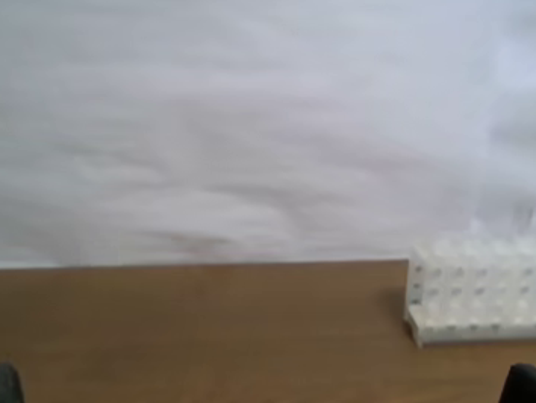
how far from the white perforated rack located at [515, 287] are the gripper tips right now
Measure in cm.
45.0 centimetres.
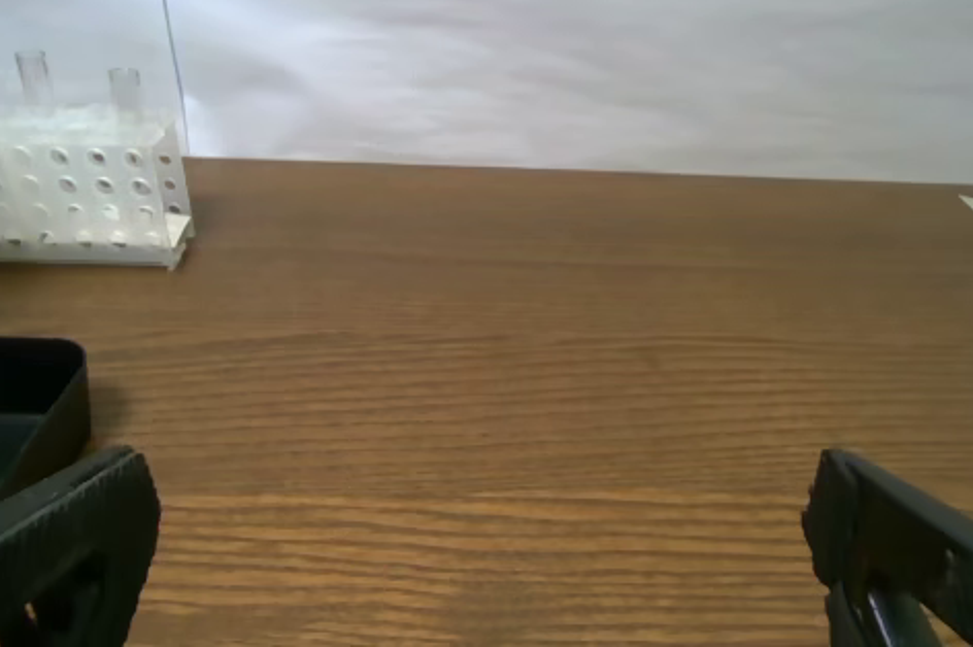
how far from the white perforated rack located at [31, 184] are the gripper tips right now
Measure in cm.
43.8 centimetres.
